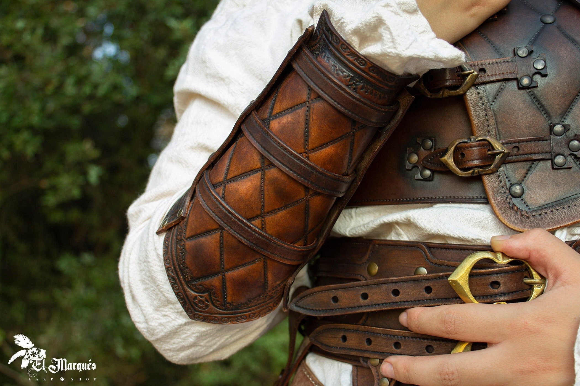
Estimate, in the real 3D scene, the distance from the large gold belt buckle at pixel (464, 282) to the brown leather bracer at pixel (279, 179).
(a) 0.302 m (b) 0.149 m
b
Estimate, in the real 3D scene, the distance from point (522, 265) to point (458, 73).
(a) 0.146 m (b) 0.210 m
a
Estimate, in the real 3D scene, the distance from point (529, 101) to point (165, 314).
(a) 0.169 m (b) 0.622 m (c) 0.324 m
c
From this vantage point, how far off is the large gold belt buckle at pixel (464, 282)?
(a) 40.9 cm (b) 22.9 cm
a
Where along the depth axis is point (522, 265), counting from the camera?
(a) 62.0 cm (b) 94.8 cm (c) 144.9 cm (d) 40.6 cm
d
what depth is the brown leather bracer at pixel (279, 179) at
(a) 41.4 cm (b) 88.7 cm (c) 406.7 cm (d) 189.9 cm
a
